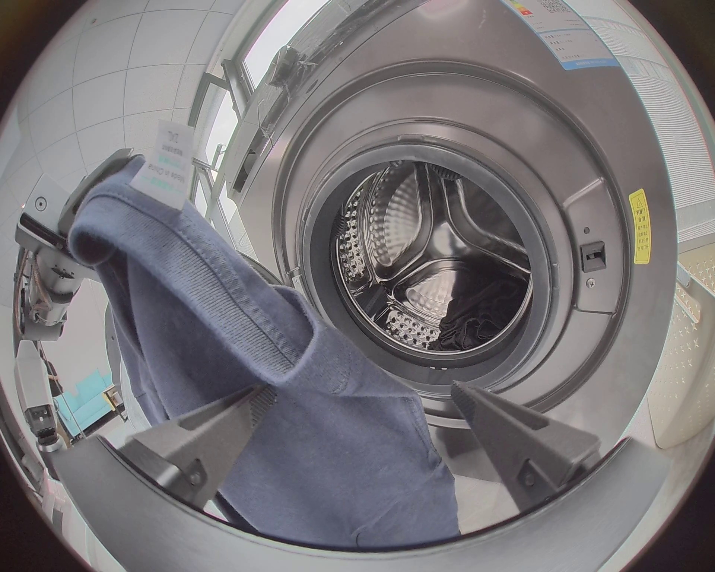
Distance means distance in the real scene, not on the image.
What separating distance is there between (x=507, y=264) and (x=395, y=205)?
12.00 inches

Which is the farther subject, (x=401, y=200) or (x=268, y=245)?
(x=401, y=200)

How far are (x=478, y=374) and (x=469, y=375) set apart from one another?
14 mm

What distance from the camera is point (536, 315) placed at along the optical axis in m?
0.13

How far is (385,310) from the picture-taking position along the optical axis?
560mm

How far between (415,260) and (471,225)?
0.548ft

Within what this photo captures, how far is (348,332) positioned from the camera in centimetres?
33.2

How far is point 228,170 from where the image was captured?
0.32 m

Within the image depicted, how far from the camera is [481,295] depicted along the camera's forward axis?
330 millimetres

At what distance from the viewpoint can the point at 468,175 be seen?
125mm

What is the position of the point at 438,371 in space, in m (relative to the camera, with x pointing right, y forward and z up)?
(0.120, 0.266, -0.132)

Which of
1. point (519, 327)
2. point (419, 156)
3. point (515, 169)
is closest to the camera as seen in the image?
point (515, 169)

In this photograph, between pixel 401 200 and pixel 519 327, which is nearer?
pixel 519 327

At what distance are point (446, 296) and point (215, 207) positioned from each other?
9.887 ft

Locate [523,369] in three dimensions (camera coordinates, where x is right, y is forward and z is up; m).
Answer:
(0.169, 0.151, -0.087)

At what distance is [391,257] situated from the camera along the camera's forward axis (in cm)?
54.3

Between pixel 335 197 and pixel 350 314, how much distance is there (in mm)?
213

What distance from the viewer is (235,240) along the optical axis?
2.15m

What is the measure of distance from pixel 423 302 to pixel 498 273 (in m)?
0.21

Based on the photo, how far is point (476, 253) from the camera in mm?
393

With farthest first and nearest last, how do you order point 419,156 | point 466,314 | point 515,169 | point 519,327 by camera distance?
point 466,314, point 519,327, point 419,156, point 515,169

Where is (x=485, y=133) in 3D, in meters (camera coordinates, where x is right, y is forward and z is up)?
(0.096, 0.106, 0.115)

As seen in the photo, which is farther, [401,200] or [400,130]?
[401,200]
